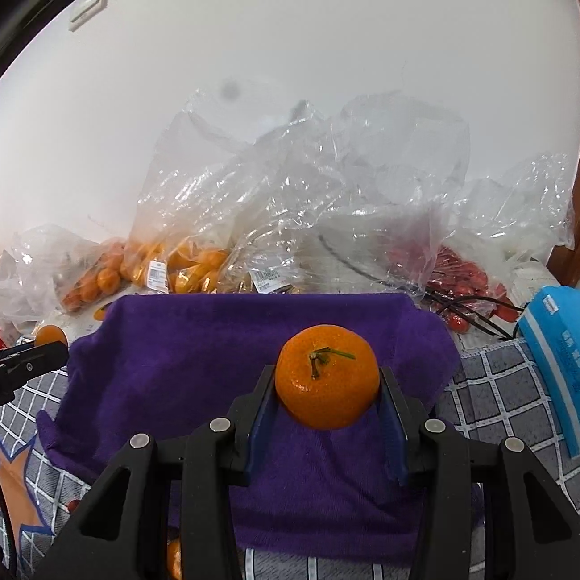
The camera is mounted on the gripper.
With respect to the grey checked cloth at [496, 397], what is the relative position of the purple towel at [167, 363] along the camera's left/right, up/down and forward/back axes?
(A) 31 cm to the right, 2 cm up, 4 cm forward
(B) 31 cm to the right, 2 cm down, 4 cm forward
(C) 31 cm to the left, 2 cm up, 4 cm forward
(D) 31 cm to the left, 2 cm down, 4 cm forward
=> (C)
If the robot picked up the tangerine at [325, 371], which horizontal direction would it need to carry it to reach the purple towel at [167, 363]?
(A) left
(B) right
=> (A)
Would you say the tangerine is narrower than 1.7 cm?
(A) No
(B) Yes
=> (A)
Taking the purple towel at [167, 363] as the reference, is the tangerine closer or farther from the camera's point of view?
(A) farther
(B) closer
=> (B)
